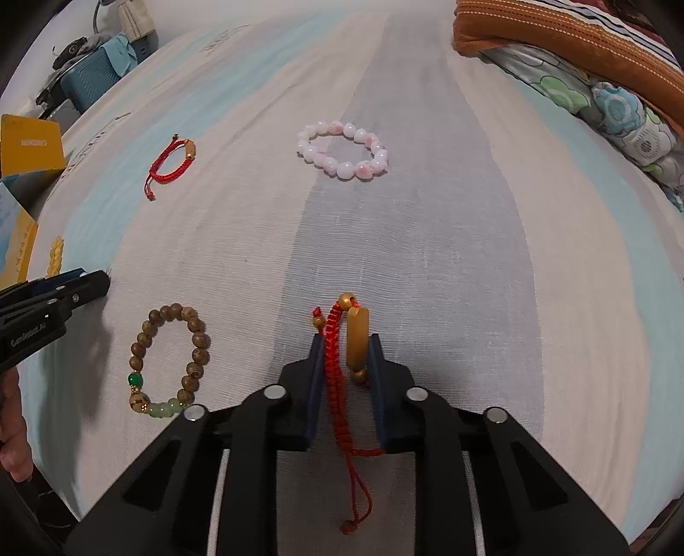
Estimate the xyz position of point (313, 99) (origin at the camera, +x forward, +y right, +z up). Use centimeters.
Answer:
(24.7, -4.1, 20.4)

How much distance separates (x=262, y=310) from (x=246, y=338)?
16 millimetres

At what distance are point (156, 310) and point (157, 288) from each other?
0.019 meters

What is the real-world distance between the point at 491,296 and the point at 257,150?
203 millimetres

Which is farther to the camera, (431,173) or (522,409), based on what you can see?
(431,173)

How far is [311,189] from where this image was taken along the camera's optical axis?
16.5 cm

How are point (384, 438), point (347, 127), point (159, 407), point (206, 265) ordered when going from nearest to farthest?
point (384, 438) → point (159, 407) → point (206, 265) → point (347, 127)

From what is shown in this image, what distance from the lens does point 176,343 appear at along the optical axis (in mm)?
117

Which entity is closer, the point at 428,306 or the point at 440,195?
the point at 428,306

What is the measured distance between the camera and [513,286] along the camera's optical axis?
134 millimetres

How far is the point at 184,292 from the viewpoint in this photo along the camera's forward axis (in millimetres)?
130

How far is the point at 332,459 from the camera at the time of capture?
0.315ft

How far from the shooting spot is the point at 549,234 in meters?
0.154

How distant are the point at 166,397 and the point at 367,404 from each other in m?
0.104

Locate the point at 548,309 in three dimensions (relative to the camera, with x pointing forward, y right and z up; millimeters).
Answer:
(127, 122, -19)

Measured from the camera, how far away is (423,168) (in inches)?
7.09

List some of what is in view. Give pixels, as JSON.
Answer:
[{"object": "red cord bracelet", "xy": [349, 342]}]

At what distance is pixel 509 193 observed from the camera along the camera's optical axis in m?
0.172
